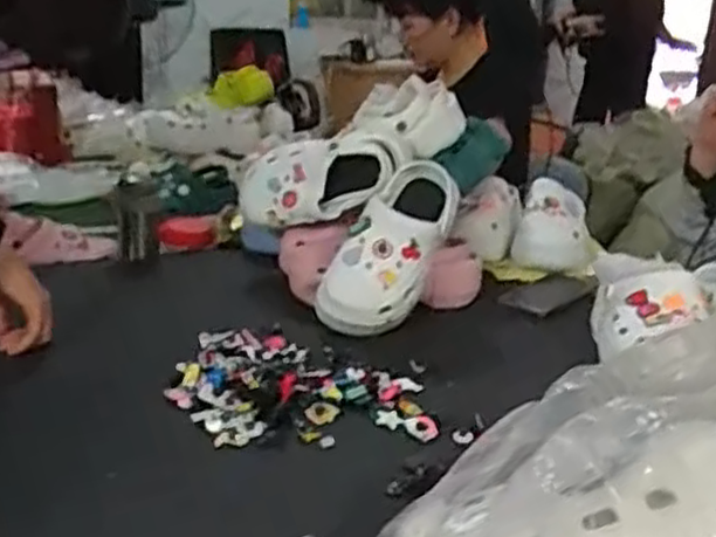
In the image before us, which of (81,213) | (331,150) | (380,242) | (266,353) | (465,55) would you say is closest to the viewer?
(266,353)

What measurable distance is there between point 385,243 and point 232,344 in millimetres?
224

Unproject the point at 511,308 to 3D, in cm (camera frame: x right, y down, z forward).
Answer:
(21.1, 5.5, 118.1)

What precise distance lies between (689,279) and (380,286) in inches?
14.23

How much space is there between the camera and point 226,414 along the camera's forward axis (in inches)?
33.13

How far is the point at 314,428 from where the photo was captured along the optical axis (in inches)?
32.76

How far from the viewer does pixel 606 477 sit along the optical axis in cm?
46.5

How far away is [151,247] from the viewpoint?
1440 millimetres

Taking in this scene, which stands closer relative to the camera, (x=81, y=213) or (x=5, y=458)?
(x=5, y=458)

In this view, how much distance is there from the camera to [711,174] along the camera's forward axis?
1.308 m

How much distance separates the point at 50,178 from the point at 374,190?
1067 millimetres

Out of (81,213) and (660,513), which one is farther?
(81,213)

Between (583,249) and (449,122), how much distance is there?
284mm

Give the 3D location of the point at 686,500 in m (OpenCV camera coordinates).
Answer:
(0.170, 0.120, 0.444)

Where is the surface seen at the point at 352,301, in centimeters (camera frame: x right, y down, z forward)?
(-0.6, 4.0, 104.7)

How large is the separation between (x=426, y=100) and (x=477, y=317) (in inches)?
13.99

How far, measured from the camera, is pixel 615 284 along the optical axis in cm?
102.9

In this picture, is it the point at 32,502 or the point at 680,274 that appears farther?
the point at 32,502

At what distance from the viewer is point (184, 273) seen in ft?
4.468

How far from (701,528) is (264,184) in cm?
90.6

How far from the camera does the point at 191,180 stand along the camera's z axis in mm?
1871

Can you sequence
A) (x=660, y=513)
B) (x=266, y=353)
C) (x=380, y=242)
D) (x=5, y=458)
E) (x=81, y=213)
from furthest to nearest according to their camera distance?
(x=81, y=213) → (x=5, y=458) → (x=380, y=242) → (x=266, y=353) → (x=660, y=513)

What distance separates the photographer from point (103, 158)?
8.343 feet
